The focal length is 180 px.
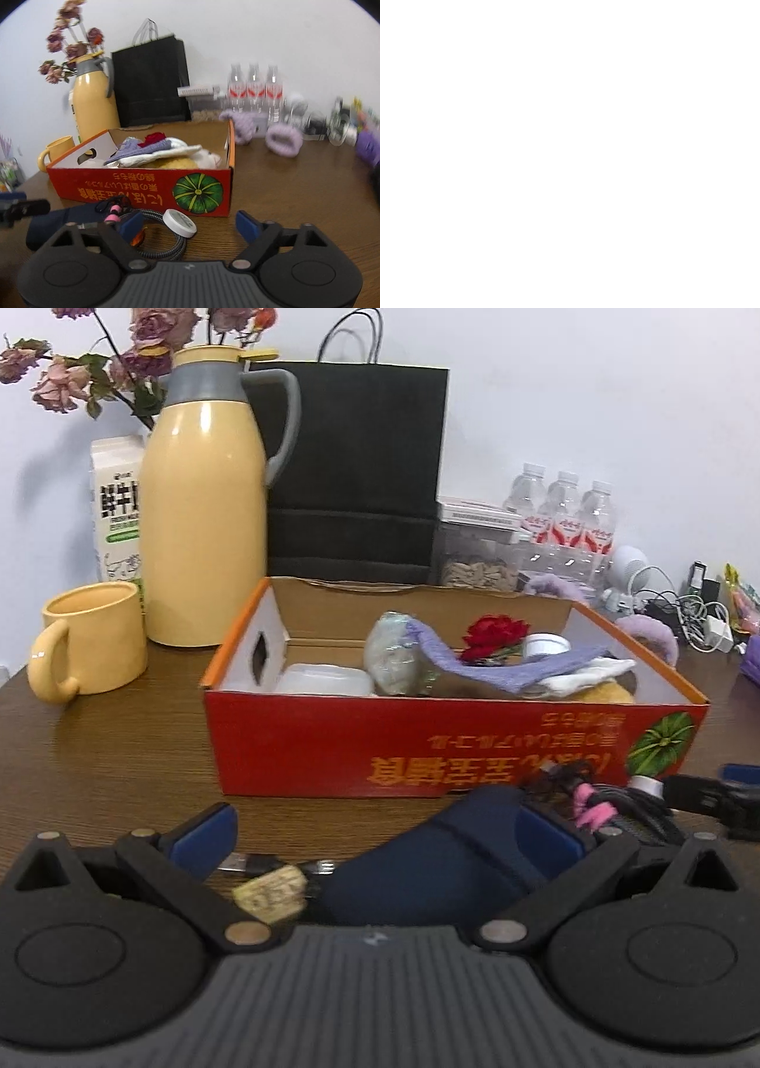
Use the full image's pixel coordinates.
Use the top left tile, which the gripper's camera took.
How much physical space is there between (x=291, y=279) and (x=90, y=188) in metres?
0.272

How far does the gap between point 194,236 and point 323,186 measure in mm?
234

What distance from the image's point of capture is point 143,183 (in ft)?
0.689

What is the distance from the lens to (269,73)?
0.483m

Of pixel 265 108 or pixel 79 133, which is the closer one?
pixel 79 133

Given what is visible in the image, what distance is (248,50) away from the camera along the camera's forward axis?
47.4cm

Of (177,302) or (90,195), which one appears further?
(90,195)

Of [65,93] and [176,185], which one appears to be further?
[65,93]

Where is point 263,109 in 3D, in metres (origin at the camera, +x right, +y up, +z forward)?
(0.240, 0.205, 0.523)

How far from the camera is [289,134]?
0.334m

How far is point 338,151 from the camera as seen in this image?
0.355 metres

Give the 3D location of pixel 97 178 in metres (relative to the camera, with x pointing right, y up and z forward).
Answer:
(-0.131, -0.011, 0.224)

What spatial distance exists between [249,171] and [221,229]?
149mm

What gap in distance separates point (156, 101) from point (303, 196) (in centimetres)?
48.6

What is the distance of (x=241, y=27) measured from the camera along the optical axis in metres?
0.435

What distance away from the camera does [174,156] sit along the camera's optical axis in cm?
23.7

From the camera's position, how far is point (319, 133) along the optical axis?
0.460 meters
